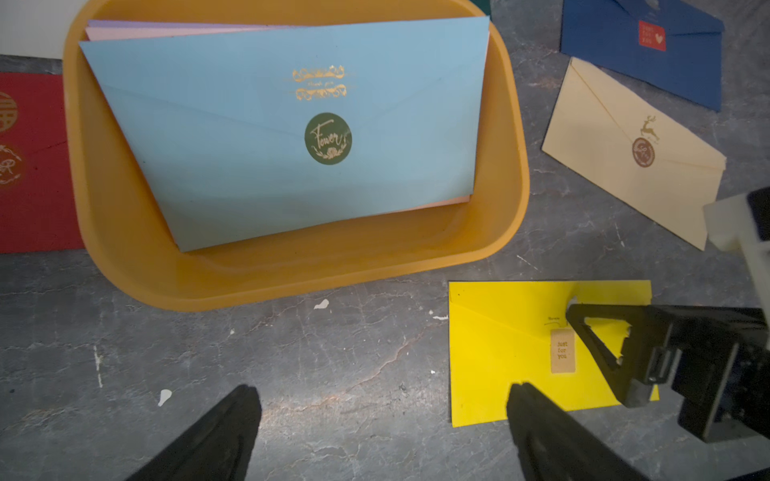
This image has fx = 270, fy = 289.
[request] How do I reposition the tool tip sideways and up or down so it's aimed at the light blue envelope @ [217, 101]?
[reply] left 0.09 m and up 0.09 m
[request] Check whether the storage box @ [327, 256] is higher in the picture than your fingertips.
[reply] yes
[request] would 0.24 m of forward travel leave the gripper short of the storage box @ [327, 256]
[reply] no
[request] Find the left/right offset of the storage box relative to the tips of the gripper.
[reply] left 0.04 m
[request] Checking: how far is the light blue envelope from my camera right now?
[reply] approximately 0.15 m
